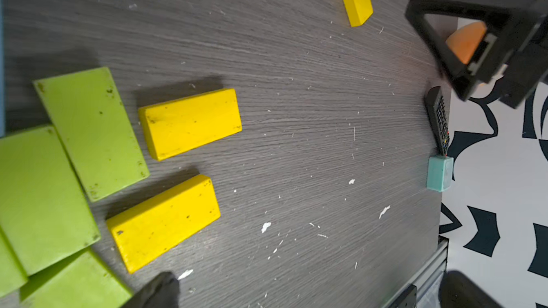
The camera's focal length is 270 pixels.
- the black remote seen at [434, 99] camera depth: 48.2 cm.
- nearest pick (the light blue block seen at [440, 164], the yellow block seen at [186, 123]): The yellow block.
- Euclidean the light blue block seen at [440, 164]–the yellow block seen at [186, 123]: 49.4 cm.
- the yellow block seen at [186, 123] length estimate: 6.1 cm.
